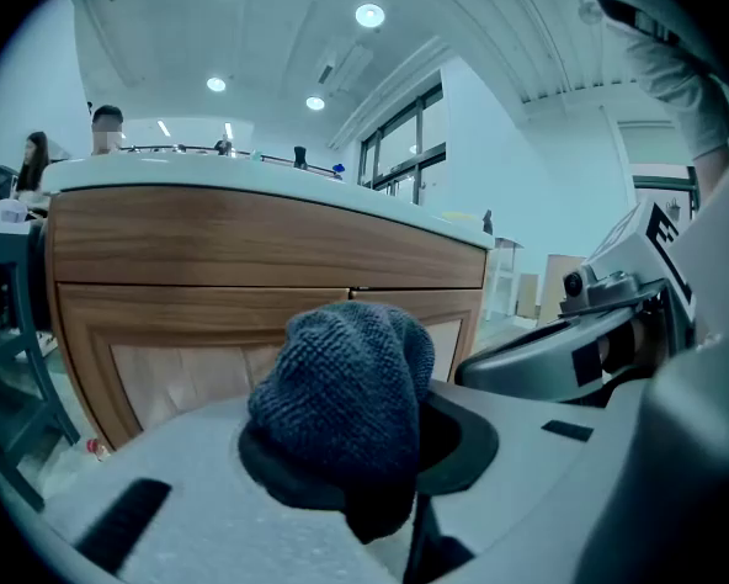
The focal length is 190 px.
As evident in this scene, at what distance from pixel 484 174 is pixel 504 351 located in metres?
2.954

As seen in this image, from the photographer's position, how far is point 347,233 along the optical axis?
163mm

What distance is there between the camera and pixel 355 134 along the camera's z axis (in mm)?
4408

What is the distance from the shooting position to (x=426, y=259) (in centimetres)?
22.3

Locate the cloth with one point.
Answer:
[341, 389]

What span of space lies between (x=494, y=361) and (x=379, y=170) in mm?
5351

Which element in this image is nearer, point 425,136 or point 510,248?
point 510,248

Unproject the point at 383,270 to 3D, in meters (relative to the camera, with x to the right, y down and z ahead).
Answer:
(0.020, -0.022, 0.192)

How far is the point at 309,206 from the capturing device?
0.141 m

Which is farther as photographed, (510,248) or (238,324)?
(510,248)

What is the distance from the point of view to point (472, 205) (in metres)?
2.213

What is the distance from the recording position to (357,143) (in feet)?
15.536

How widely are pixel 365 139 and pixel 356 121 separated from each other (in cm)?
78.3

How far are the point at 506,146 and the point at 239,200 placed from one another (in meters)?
3.091

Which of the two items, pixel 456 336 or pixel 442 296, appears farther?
pixel 456 336

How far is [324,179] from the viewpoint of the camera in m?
0.140

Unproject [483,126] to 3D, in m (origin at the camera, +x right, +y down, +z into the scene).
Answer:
(1.733, -2.371, 1.827)

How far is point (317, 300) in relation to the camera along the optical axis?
0.160 m
